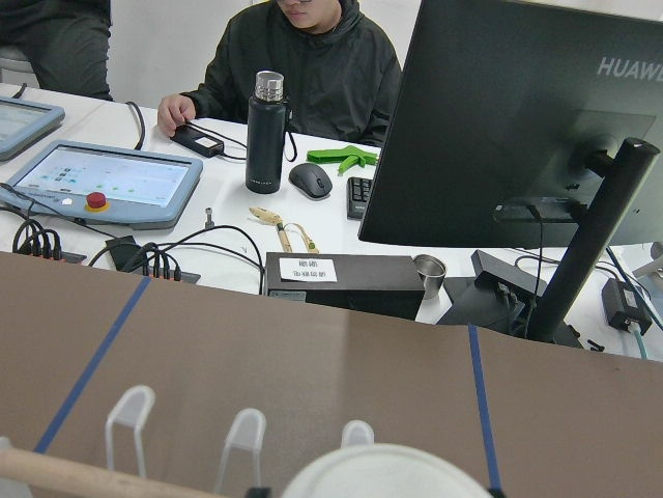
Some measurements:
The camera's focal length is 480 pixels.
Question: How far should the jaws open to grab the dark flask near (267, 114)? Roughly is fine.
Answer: 7 cm.

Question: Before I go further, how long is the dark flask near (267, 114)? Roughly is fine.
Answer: 23 cm.

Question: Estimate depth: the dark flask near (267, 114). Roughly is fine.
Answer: 86 cm.

